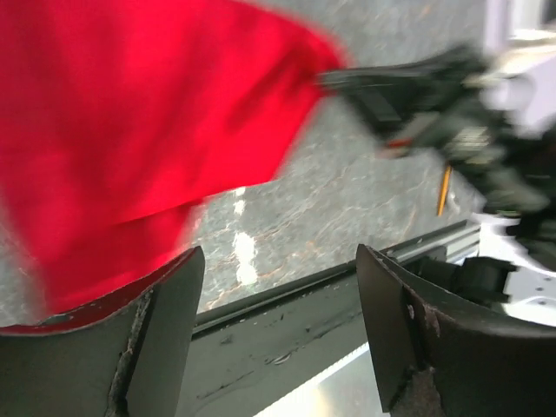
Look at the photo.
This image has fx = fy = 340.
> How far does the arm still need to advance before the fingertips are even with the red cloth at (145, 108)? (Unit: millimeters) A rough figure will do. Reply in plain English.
The gripper's remaining advance to be level with the red cloth at (145, 108) is 146 millimetres.
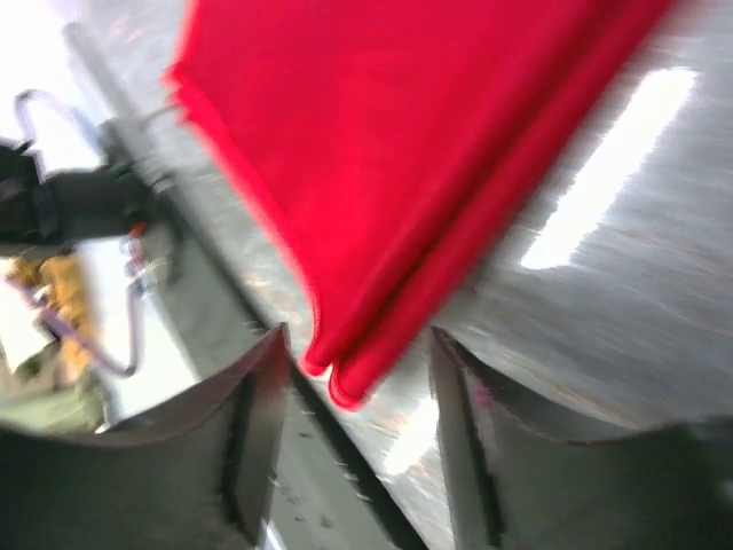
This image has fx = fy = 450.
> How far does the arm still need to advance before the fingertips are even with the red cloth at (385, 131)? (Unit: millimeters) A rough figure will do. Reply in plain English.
The gripper's remaining advance to be level with the red cloth at (385, 131) is 71 millimetres.
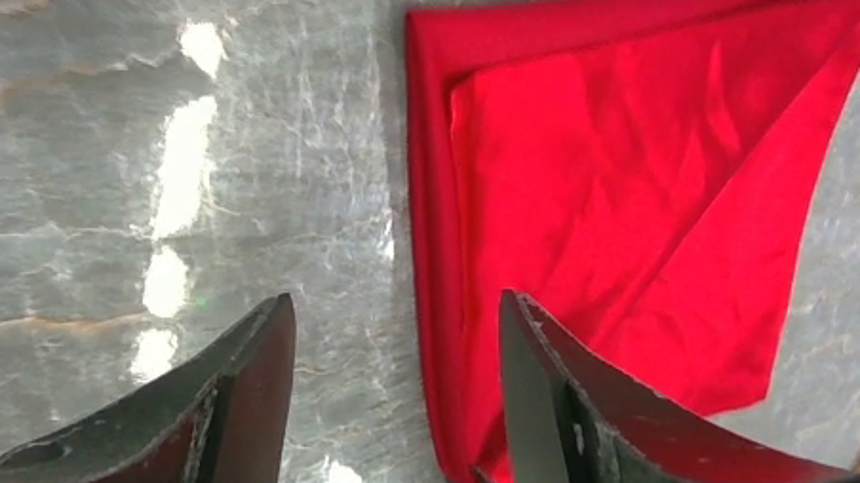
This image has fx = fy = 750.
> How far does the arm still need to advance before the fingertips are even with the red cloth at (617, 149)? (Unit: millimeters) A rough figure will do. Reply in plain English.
The gripper's remaining advance to be level with the red cloth at (617, 149) is 127 millimetres.
